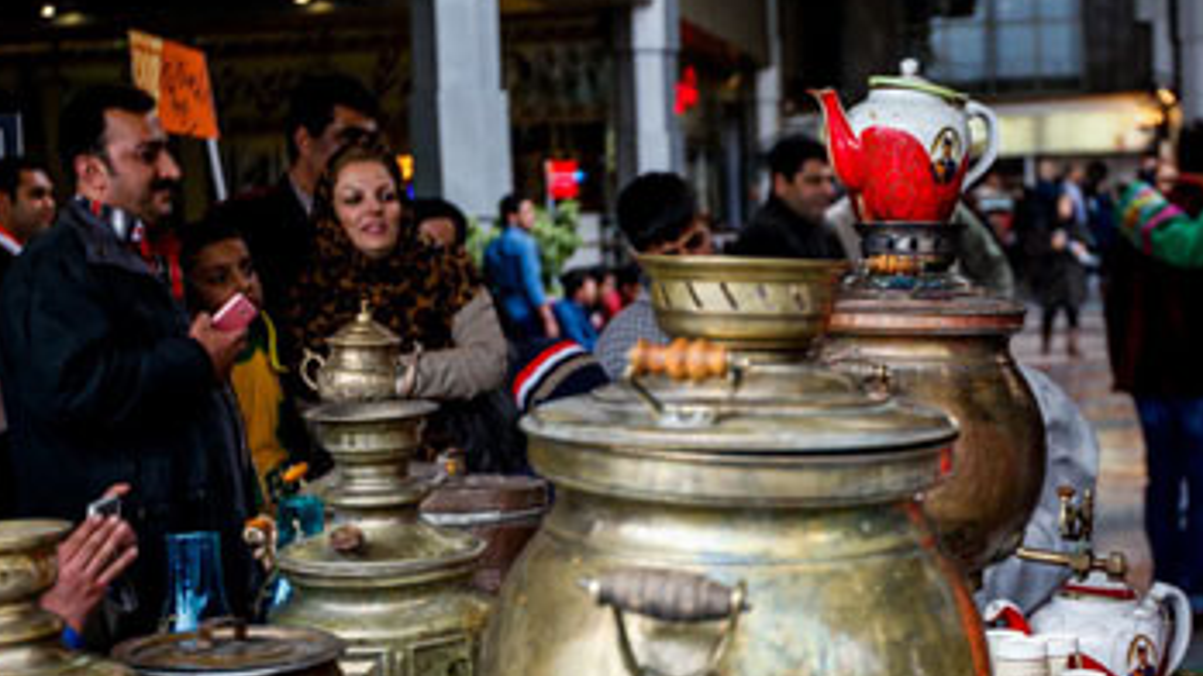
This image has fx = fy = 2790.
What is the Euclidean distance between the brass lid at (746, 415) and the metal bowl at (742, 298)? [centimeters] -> 14.1 cm.
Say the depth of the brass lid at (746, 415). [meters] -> 2.294 m.
